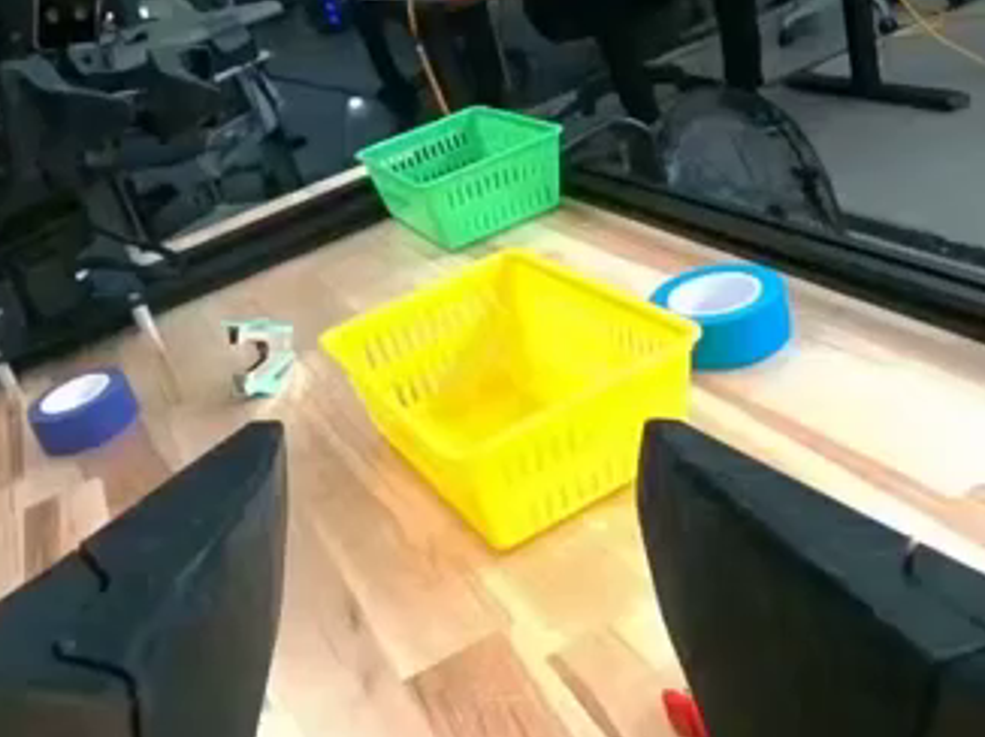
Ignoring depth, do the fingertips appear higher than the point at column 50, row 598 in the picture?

yes

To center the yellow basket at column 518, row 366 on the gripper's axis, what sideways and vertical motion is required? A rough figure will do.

6 cm right, 15 cm down

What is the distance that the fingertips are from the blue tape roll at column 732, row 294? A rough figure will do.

40 cm

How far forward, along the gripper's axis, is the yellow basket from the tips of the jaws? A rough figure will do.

36 cm

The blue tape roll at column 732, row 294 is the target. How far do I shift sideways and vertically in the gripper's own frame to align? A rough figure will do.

16 cm right, 11 cm down

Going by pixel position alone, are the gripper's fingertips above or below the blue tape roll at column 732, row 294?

below

